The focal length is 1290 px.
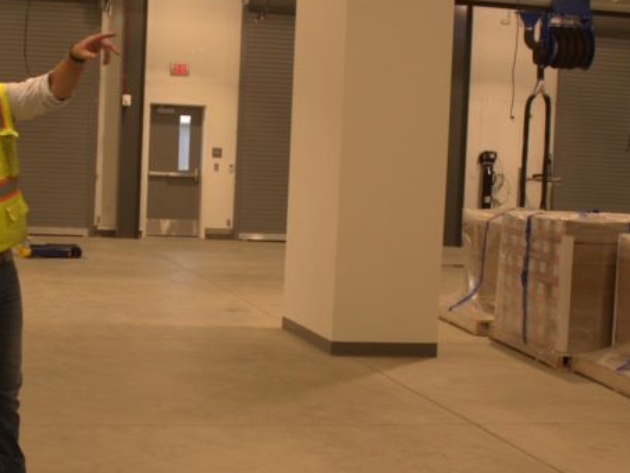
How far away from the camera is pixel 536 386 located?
805cm

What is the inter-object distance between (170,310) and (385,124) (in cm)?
304

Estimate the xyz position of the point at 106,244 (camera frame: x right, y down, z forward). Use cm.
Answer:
(-287, 10, 1758)

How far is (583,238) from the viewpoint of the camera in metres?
8.50

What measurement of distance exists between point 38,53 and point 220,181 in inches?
130

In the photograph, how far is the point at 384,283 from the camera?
8736 millimetres

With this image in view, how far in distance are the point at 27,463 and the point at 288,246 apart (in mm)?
4361

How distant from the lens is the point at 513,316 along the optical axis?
9352mm

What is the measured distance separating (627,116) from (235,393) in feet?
49.7

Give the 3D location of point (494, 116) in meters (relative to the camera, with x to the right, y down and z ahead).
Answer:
(2.84, -1.91, 20.86)

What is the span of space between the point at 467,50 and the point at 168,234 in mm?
5454

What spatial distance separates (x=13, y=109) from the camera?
4.37 meters

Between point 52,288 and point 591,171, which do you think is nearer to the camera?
point 52,288

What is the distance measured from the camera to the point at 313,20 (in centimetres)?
914

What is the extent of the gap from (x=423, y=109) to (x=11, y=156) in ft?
15.6

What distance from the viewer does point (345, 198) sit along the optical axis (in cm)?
859

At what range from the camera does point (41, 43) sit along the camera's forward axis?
18760mm

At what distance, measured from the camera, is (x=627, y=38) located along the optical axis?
831 inches

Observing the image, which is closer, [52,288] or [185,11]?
[52,288]

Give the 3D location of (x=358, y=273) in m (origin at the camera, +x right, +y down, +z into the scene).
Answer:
(0.28, 0.25, 8.69)
